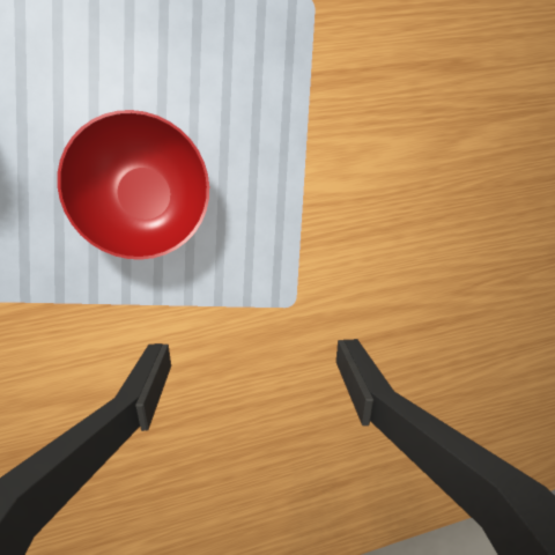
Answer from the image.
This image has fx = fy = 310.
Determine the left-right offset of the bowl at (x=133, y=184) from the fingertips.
133 mm left

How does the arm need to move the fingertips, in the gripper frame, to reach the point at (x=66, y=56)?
198 mm left / 171 mm up / 300 mm forward

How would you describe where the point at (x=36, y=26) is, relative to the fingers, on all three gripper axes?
226 mm left / 198 mm up / 304 mm forward

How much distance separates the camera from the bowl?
roughly 360 mm

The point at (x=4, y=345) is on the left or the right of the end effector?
left

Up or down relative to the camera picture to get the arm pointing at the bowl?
up

